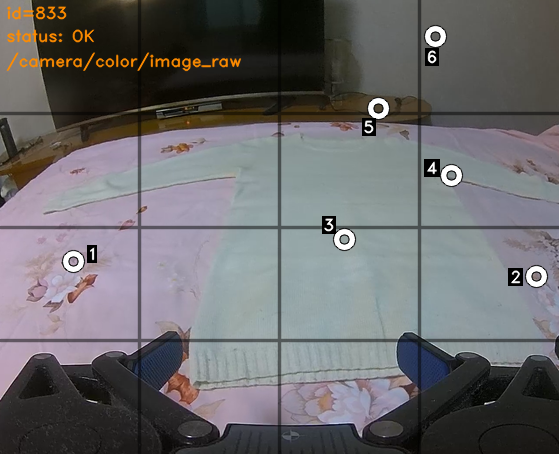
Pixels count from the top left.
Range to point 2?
Maybe 12.9 inches.
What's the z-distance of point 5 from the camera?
The camera is 47.1 inches from point 5.
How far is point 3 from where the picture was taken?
It's roughly 16.1 inches from the lens.
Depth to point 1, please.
Point 1 sits about 16.0 inches away.
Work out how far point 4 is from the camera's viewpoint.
Somewhere near 21.6 inches.
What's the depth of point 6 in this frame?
Estimated at 47.0 inches.
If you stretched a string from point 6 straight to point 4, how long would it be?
Best guess: 42.9 inches.
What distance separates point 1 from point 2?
25.1 inches or so.
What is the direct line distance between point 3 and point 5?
38.4 inches
